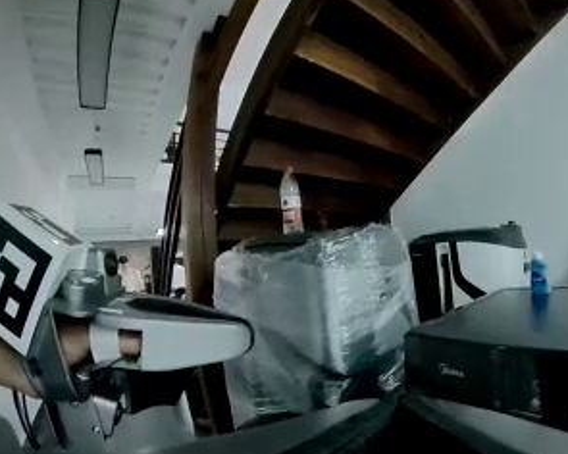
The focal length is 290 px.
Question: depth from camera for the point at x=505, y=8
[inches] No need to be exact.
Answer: 41

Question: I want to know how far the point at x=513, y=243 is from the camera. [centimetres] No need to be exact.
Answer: 103

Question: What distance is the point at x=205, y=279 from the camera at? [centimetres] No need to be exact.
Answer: 148

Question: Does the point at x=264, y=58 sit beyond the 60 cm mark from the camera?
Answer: yes

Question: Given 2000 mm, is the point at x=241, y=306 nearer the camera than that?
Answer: yes

